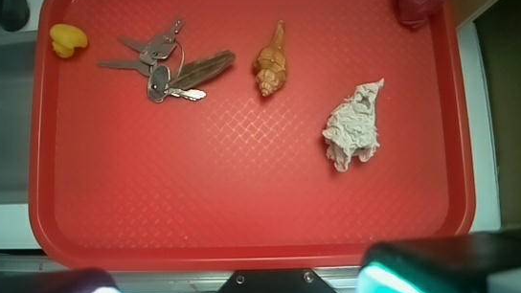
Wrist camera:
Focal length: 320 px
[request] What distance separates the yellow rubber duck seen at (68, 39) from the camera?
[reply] ~28.3 cm
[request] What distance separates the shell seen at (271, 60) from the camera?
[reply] ~27.6 cm
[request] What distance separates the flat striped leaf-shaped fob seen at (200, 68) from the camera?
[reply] ~29.6 cm
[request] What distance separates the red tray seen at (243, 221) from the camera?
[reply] ~29.1 cm
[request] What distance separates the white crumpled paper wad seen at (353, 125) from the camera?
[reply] ~27.4 cm
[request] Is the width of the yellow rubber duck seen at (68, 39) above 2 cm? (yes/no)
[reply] Yes
